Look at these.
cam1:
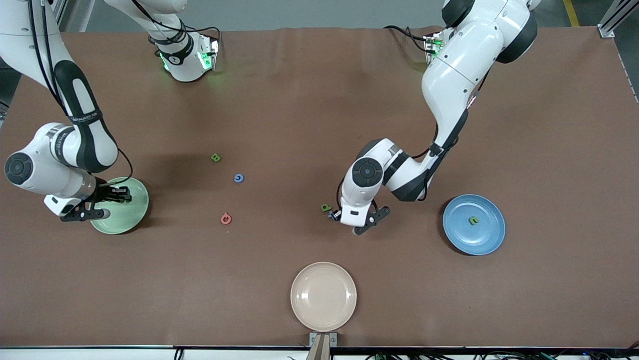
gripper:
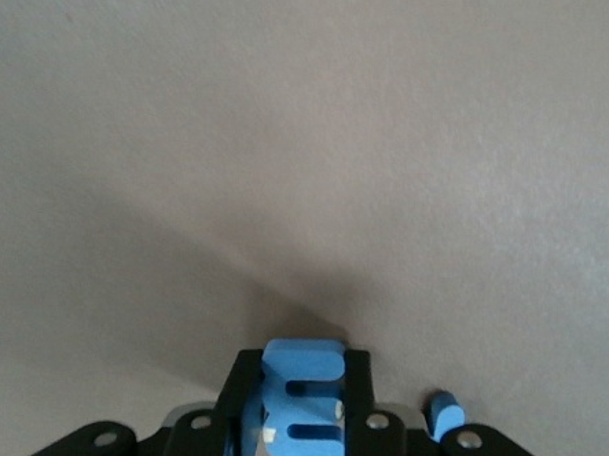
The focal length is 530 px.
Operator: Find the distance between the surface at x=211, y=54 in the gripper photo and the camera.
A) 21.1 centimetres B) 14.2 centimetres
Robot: B) 14.2 centimetres
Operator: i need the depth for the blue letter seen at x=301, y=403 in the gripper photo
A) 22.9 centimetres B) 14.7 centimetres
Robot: B) 14.7 centimetres
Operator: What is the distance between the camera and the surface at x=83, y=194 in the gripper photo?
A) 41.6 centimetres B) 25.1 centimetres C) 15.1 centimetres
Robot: C) 15.1 centimetres
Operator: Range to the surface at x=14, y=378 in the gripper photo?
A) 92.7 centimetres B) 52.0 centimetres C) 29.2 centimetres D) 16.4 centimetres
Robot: D) 16.4 centimetres
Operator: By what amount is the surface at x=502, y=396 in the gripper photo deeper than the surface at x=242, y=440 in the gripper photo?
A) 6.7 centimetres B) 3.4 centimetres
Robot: B) 3.4 centimetres
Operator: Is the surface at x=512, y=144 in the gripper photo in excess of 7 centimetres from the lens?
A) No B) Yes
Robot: B) Yes
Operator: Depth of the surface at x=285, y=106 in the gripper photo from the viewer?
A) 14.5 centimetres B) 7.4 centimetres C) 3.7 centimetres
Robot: A) 14.5 centimetres
